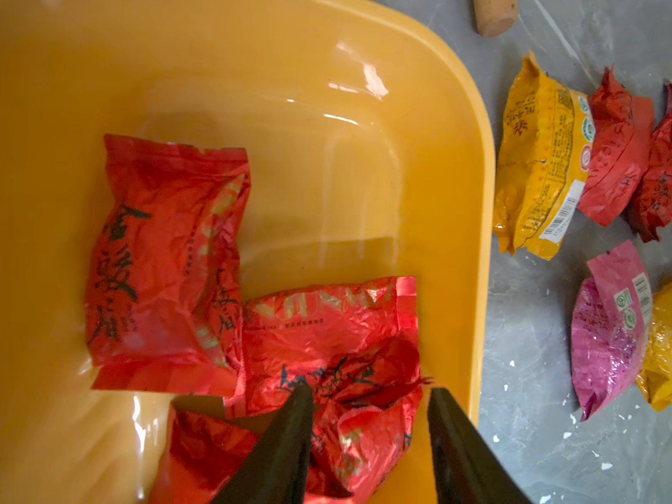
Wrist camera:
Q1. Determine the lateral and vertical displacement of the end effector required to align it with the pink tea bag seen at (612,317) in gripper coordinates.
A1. To line the gripper up with the pink tea bag seen at (612,317) in its own frame, it should move 17.5 cm to the right and 4.5 cm down.

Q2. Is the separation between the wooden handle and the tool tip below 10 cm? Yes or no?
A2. No.

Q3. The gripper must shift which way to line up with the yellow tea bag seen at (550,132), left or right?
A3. Right, I think.

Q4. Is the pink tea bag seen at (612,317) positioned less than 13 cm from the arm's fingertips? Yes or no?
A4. No.

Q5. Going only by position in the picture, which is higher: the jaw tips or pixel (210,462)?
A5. The jaw tips are higher in the picture.

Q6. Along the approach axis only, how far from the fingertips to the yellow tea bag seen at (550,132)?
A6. Approx. 10.9 cm.

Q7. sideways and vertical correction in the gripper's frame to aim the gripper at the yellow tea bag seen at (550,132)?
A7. Move 10.7 cm to the right and 6.9 cm up.

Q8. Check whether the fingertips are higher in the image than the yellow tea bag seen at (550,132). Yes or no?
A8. No.

